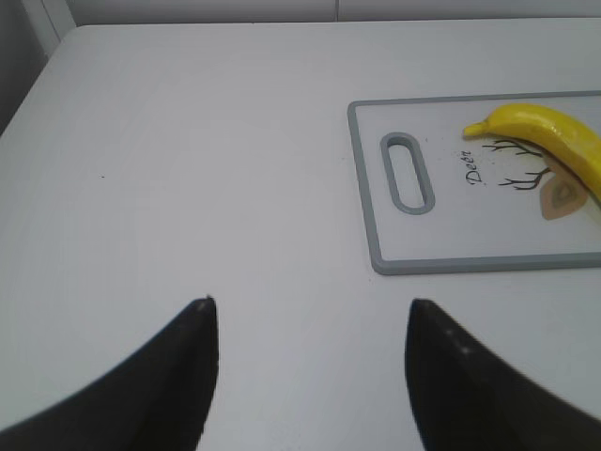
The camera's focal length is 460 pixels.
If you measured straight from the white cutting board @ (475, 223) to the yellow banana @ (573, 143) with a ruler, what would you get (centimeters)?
Approximately 12.5 cm.
